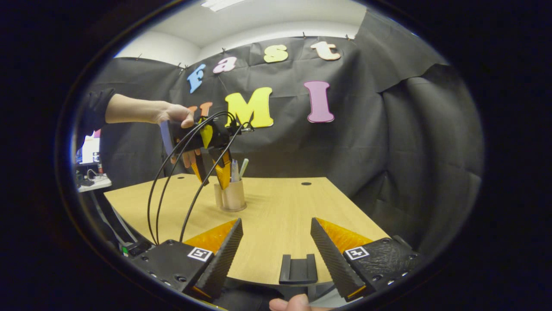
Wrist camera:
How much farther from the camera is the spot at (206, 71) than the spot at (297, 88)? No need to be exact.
~23 cm

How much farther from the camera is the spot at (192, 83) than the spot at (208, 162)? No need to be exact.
~15 cm

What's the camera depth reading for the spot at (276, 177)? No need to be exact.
~85 cm

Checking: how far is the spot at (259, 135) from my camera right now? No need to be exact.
~86 cm

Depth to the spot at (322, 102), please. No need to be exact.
~75 cm

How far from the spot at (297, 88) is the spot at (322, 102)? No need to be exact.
~20 cm

